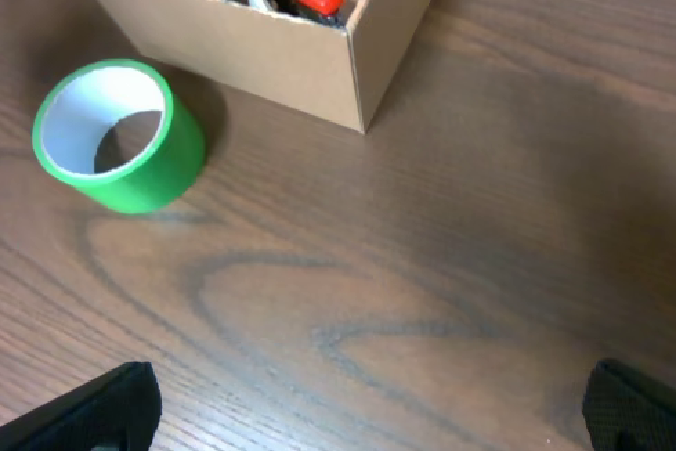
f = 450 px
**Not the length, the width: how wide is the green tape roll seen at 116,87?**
about 3.9in

